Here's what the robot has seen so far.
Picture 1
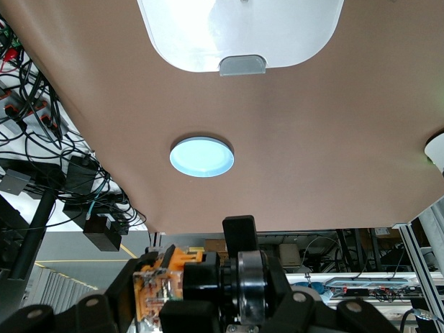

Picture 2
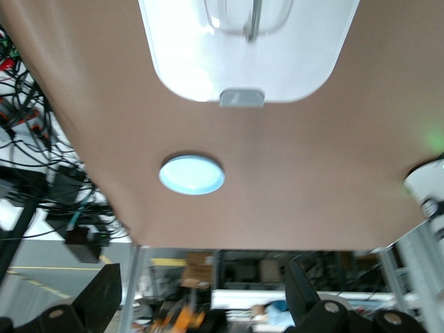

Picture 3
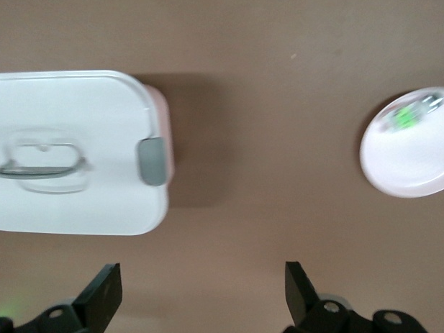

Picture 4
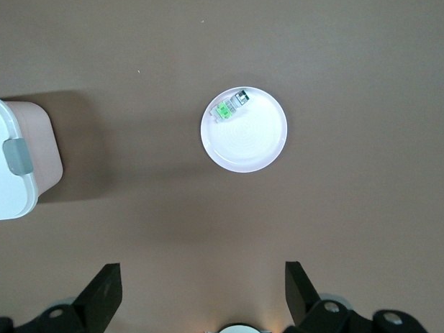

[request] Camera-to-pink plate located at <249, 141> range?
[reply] 62 cm.
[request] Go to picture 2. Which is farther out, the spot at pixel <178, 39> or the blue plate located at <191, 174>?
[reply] The blue plate located at <191, 174>.
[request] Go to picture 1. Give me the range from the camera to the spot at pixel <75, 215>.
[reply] 105 cm.
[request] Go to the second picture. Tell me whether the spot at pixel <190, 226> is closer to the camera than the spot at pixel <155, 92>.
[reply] No.
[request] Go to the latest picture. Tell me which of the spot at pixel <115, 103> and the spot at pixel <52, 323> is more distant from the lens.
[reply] The spot at pixel <115, 103>.
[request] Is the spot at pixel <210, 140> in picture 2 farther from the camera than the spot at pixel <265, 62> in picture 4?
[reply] Yes.
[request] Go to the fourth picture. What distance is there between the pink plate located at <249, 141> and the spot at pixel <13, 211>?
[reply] 49 cm.
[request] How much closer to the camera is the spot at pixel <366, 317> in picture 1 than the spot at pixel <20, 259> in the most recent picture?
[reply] 64 cm.
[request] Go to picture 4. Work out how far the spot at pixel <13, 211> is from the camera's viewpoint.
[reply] 52 cm.
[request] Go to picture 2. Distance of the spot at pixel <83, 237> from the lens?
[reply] 106 cm.
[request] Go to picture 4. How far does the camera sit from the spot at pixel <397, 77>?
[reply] 56 cm.
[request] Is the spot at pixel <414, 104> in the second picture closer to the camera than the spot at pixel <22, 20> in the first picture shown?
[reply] No.
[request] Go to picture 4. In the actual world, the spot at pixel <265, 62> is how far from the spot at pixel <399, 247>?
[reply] 54 cm.
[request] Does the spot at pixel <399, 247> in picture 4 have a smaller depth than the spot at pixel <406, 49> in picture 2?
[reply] No.
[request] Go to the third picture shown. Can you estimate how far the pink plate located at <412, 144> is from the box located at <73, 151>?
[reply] 54 cm.
